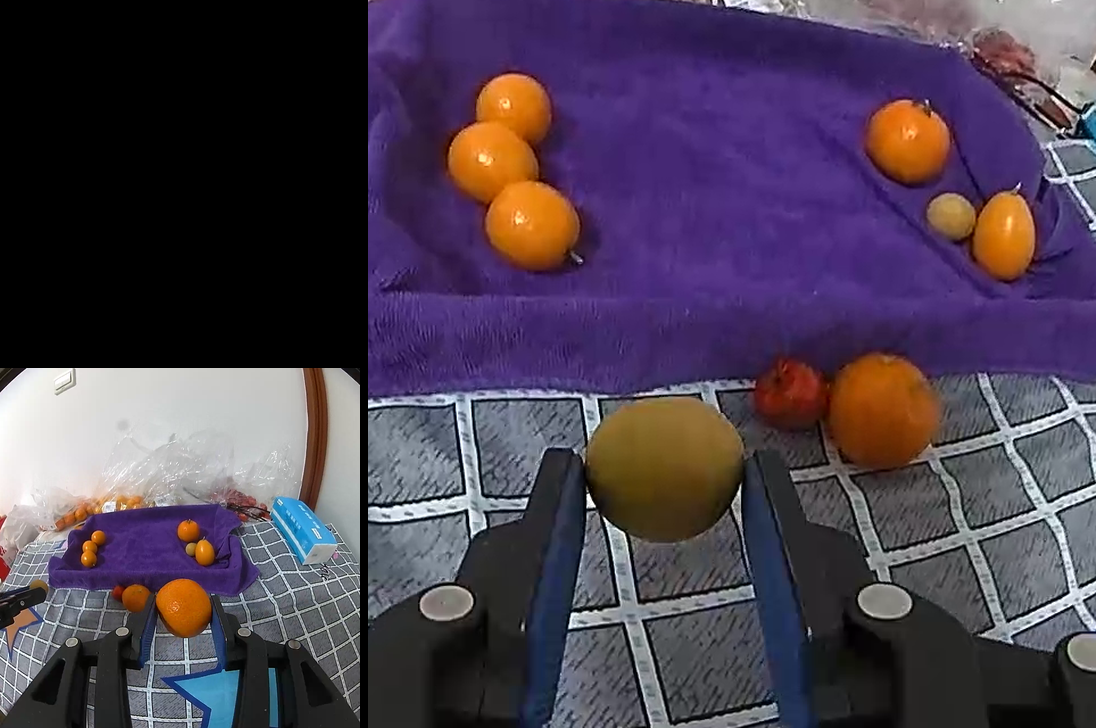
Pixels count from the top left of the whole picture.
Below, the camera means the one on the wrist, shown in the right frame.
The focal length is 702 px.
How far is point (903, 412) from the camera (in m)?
0.225
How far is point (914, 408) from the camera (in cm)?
22.7
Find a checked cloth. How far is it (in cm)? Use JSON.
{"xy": [447, 528], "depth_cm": 19.1}
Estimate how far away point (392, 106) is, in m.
0.250
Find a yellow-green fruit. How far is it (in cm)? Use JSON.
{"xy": [665, 468], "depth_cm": 11.2}
